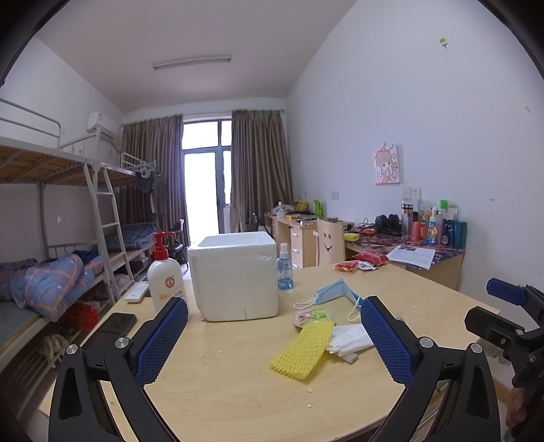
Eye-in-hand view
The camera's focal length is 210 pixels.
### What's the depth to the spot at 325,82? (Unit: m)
Around 2.071 metres.

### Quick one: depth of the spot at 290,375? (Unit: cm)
About 25.6 centimetres from the camera.

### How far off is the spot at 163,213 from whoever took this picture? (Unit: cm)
Approximately 337.6 centimetres.

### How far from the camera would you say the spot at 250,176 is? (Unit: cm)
It's 372.1 centimetres away.

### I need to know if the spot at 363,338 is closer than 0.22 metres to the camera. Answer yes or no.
No

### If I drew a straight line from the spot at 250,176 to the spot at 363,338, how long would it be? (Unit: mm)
Around 3692 millimetres, point to point.

